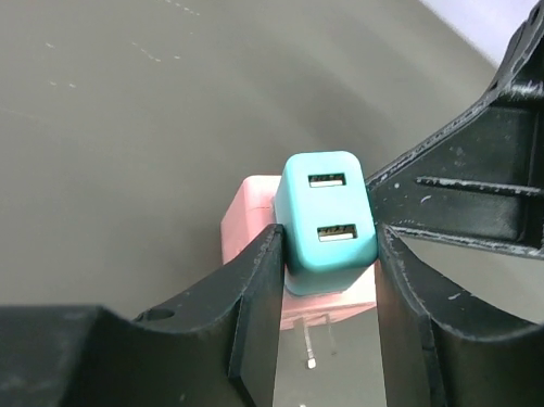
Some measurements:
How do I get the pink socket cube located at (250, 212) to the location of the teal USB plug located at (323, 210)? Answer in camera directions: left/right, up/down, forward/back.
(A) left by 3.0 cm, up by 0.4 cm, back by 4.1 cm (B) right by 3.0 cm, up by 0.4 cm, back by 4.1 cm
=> B
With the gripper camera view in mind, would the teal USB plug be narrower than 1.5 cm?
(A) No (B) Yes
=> A
